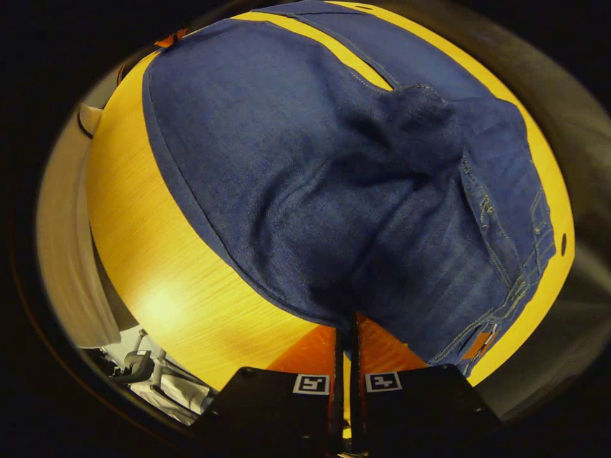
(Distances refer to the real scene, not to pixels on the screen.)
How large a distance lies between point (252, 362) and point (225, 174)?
159mm

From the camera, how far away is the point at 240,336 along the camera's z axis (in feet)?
0.42

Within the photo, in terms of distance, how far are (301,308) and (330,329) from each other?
2.5 centimetres

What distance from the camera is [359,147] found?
0.13 meters

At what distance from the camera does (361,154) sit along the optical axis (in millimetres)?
126

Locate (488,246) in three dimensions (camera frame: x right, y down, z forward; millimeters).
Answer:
(156, 17, 125)

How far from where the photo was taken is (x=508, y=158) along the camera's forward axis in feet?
0.40

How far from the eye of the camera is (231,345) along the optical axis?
12.7 cm

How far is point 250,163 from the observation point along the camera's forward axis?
0.12 metres

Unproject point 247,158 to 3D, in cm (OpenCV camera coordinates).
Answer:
(-4.0, -5.2, 12.5)

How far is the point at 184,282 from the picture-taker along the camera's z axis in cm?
12.4

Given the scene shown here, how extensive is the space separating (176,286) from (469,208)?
236mm

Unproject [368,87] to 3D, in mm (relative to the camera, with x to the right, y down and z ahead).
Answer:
(42, -128, 120)

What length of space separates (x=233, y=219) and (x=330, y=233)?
6.2 centimetres

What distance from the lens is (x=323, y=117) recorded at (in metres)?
0.12

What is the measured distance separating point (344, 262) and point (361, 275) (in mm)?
15

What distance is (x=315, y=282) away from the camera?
127 millimetres

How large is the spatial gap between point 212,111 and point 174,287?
14.8cm
